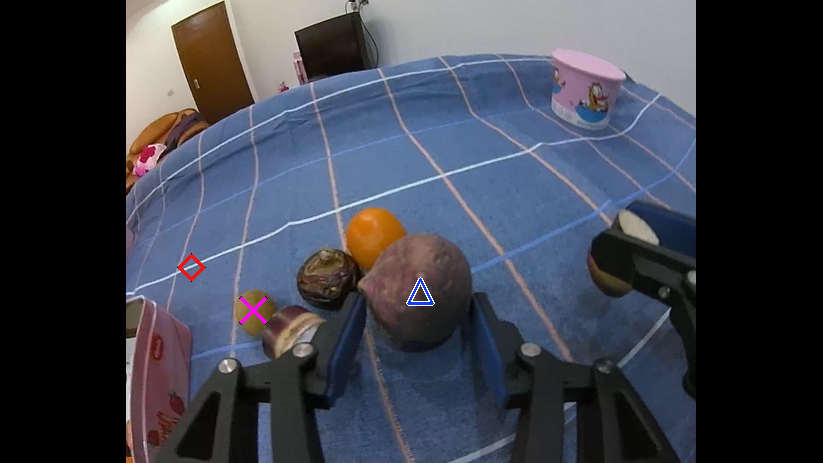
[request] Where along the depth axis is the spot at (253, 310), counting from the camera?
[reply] Roughly 12.5 centimetres
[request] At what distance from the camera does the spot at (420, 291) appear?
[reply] Roughly 9.6 centimetres
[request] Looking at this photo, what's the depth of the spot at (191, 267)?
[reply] Roughly 18.1 centimetres
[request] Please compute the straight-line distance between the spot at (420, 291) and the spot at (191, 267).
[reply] Roughly 22.5 centimetres
